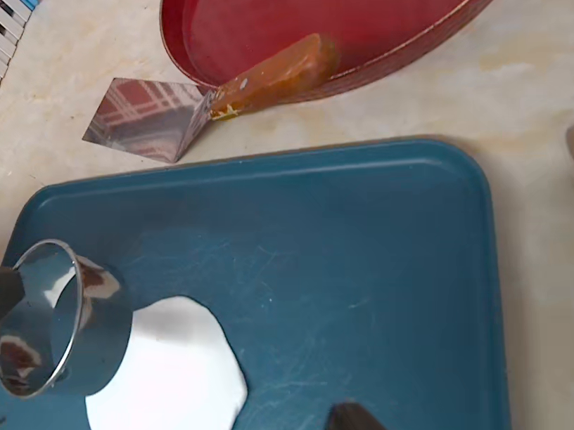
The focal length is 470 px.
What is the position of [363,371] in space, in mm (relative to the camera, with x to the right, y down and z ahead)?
(33, 71, 262)

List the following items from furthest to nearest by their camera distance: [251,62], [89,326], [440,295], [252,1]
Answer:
[252,1]
[251,62]
[440,295]
[89,326]

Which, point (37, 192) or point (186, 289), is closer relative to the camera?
point (186, 289)

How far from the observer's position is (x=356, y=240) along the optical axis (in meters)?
0.291

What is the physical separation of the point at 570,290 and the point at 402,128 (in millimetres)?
112

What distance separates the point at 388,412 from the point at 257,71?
0.574 ft

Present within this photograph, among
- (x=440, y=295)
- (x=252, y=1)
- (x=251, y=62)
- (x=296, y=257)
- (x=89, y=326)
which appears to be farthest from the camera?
(x=252, y=1)

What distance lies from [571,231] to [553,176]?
0.027 metres

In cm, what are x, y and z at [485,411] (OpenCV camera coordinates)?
(7.7, 7.6, 24.1)

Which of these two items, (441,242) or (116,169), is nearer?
(441,242)

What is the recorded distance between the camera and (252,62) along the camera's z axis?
0.379 m

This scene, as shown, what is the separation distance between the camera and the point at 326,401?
0.860 feet

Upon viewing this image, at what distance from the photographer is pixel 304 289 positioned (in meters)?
0.289

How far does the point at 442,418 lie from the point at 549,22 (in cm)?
20.6

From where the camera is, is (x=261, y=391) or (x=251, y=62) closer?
(x=261, y=391)

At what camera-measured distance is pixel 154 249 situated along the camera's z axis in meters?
0.341

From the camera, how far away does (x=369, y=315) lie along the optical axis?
10.69 inches

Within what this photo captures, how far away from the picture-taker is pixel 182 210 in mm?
346

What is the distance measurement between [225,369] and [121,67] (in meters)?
0.315

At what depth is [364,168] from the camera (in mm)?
306

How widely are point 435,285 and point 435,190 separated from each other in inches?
1.93

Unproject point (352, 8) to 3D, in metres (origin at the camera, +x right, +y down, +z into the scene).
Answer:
(0.043, -0.140, 0.361)

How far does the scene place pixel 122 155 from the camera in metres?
0.402
